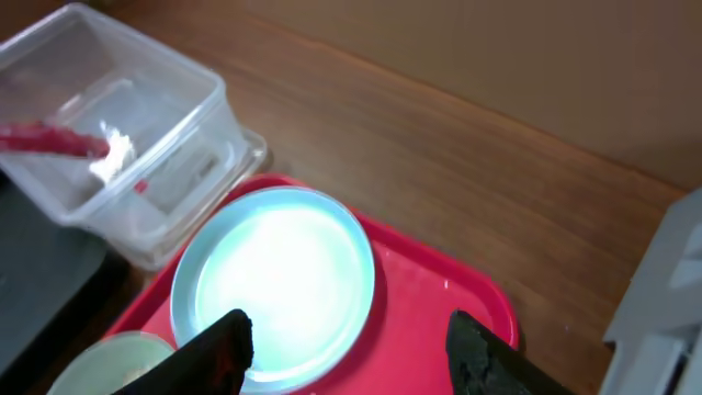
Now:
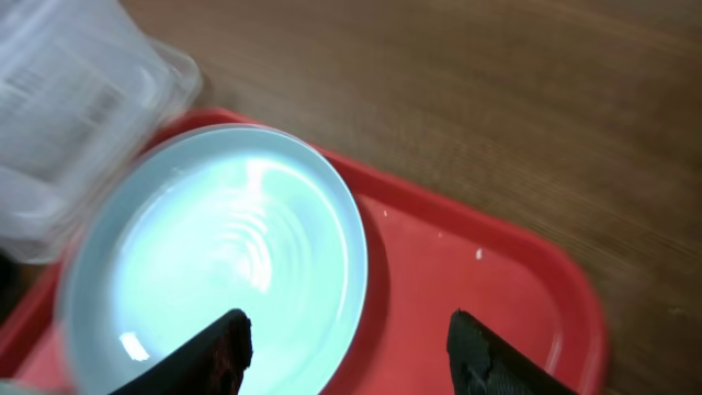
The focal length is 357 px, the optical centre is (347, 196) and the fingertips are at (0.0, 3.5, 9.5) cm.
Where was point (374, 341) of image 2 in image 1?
[374, 339]
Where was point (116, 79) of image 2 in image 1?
[218, 151]
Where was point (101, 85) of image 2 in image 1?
[209, 154]
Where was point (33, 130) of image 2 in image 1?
[168, 180]
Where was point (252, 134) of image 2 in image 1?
[305, 194]
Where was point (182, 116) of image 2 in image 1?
[253, 177]
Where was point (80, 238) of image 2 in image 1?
[181, 252]
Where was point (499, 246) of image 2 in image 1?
[459, 280]
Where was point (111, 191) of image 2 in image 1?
[203, 223]
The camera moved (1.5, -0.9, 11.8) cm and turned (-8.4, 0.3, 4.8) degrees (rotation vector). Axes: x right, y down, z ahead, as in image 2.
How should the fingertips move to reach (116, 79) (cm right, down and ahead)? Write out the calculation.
Same point in image 1: (218, 151)
Lens distortion: small
Without the rotation = (218, 151) rotated by (8.4, -0.3, -4.8) degrees = (207, 108)
Disparity in x = 207 - 116 = 91 px
Pixels from centre = 207 - 347 = -140 px
Depth = (focal length * move right - pixels from centre * move ahead) / disparity = (357 * 1.5 - (-140) * 11.8) / 91 = (535.5 - (-1652)) / 91 = 2187.5 / 91 = 24.0 cm
Right of the camera ~ -15.7 cm
Down from the camera ~ -8.0 cm
From the fingertips = (right, down, depth) - fingertips = (-15.7, -8.0, 24.0) - (0.0, 3.5, 9.5) = (-15.7, -11.5, 14.5) cm
Between the fingers? no
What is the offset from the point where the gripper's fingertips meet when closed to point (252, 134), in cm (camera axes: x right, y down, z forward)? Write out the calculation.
Same point in image 1: (305, 194)
Lens distortion: small
Without the rotation = (305, 194) rotated by (8.4, -0.3, -4.8) degrees = (300, 145)
Disparity in x = 300 - 252 = 48 px
Pixels from centre = 300 - 347 = -47 px
Depth = (focal length * move right - pixels from centre * move ahead) / disparity = (357 * 1.5 - (-47) * 11.8) / 48 = (535.5 - (-554.6)) / 48 = 1090.1 / 48 = 22.7 cm
Right of the camera = (x - centre x) * depth / focal length = (252 - 347) * 22.7 / 357 = -6.0 cm
Down from the camera = (y - centre y) * depth / focal length = (134 - 196) * 22.7 / 357 = -3.9 cm
From the fingertips = (right, down, depth) - fingertips = (-6.0, -3.9, 22.7) - (0.0, 3.5, 9.5) = (-6.0, -7.4, 13.2) cm
Between the fingers? no
